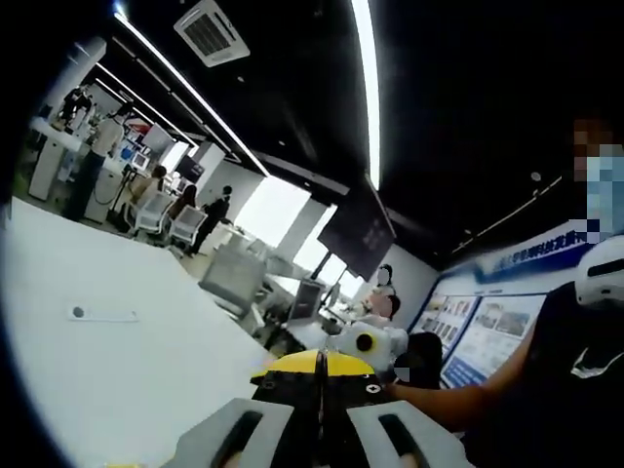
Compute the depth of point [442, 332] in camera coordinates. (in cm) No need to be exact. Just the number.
235

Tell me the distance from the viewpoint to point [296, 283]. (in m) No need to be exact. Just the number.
2.96

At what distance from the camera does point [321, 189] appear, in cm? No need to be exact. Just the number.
480

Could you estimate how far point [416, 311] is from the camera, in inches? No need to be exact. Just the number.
159

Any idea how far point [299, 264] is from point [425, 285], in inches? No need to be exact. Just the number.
117

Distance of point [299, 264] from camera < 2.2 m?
no

